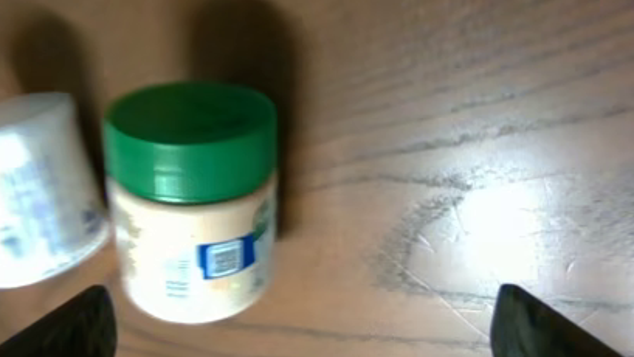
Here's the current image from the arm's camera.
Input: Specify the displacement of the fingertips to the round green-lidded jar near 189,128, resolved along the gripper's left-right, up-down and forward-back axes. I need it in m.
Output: 0.039 m left, 0.002 m up, 0.095 m forward
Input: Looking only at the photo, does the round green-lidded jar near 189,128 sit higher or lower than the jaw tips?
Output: higher
